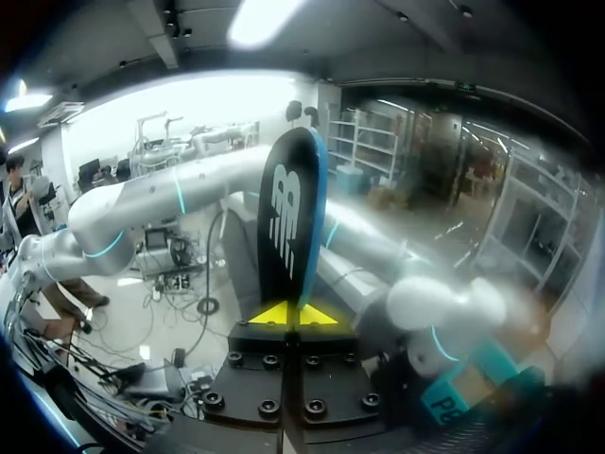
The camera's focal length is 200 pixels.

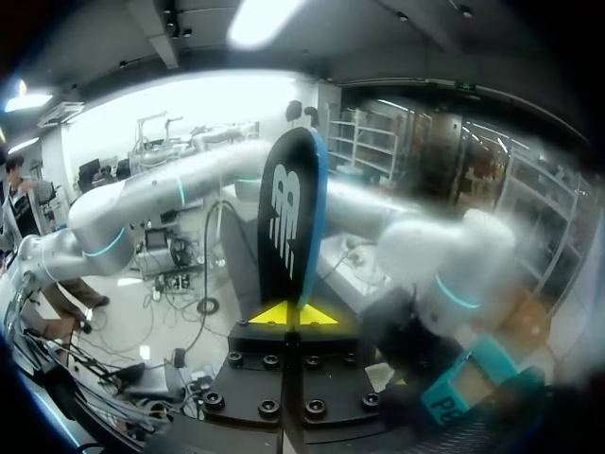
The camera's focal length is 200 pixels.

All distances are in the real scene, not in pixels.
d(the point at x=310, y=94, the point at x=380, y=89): 5.9 feet
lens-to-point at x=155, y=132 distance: 9.2 feet
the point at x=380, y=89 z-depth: 12.3 feet
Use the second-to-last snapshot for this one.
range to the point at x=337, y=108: 15.3 feet
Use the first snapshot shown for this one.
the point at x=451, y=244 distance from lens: 8.3 feet
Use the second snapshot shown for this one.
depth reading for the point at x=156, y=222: 5.8 feet
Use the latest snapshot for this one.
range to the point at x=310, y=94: 13.9 feet
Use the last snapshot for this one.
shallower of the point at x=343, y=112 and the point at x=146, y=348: the point at x=146, y=348
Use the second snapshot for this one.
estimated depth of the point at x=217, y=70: 9.9 feet
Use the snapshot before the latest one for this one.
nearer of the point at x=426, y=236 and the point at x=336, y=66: the point at x=426, y=236
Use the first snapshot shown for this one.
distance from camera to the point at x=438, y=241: 8.5 feet
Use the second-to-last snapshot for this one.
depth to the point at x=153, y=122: 8.8 feet
